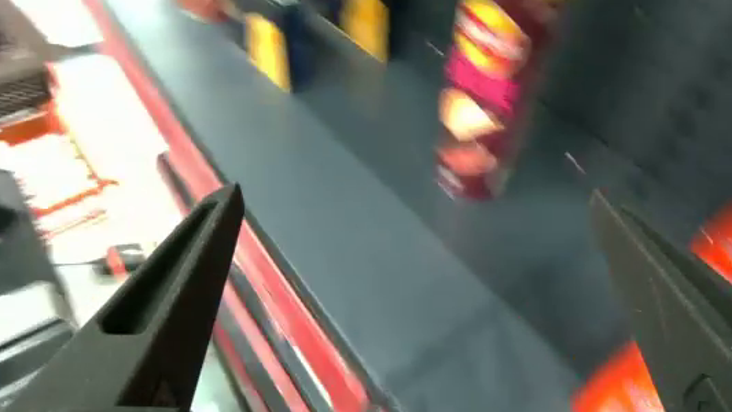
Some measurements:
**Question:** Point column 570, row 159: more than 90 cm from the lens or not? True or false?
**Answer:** False

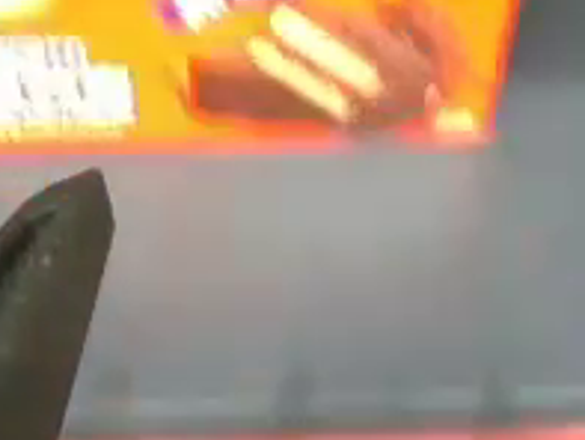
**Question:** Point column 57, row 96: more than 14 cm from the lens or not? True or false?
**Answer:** True

